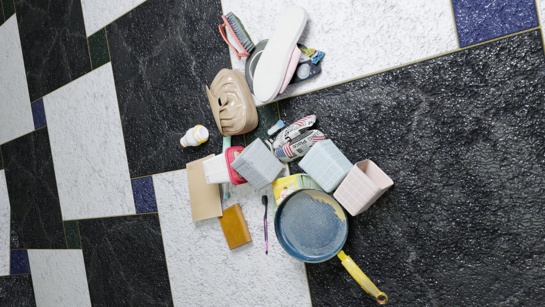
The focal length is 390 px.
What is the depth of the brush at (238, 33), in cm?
118.3
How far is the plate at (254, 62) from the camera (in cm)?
115.7
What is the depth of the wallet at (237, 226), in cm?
128.8
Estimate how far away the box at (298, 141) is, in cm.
110.6
